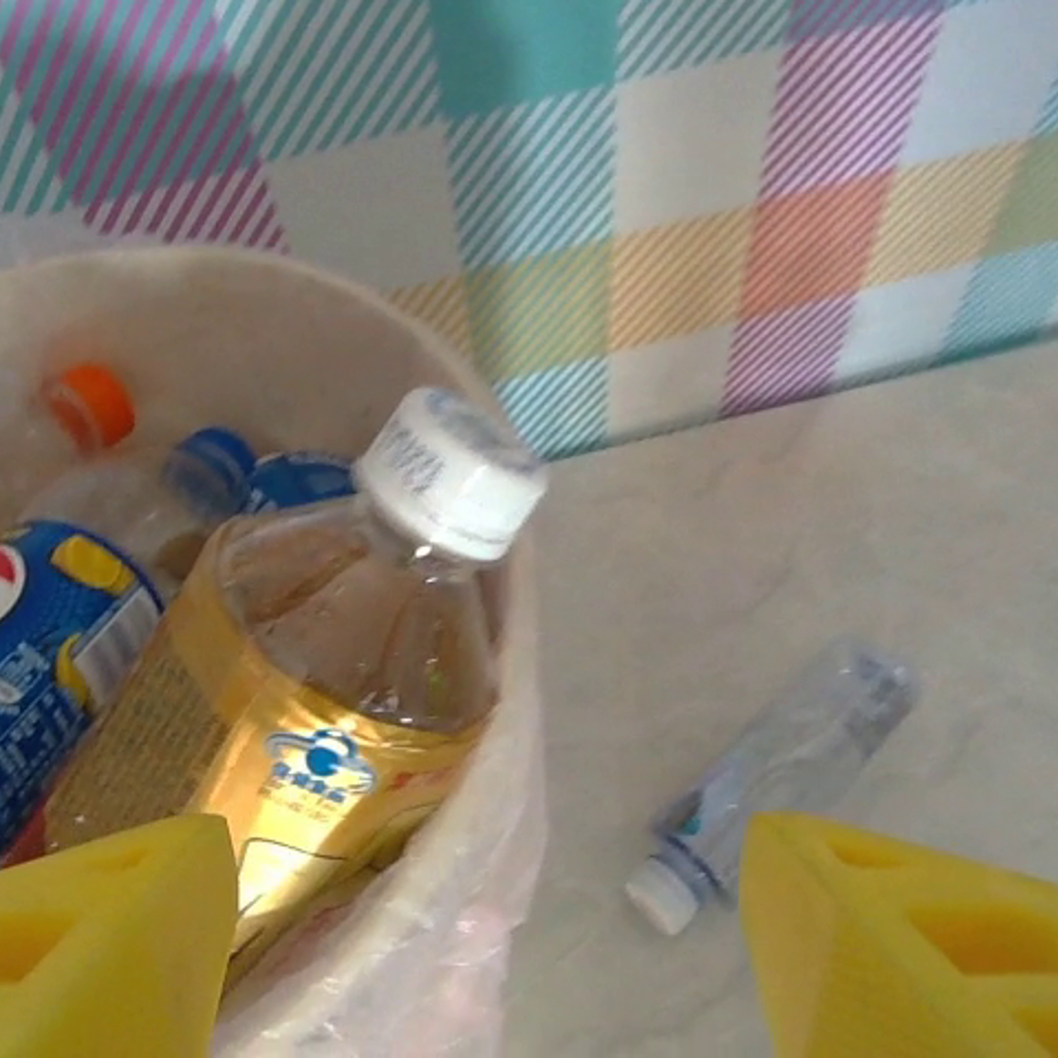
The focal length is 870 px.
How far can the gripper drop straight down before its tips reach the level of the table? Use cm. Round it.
37 cm
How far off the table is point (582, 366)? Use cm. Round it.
7 cm
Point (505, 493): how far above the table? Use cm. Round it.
35 cm
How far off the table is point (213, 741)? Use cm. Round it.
33 cm
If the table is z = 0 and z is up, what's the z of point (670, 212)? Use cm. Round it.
17 cm
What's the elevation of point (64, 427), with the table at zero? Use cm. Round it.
24 cm
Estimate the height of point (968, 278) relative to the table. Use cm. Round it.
6 cm
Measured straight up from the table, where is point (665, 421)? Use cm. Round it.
0 cm
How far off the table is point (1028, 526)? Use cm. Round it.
0 cm
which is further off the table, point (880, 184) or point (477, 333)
point (880, 184)
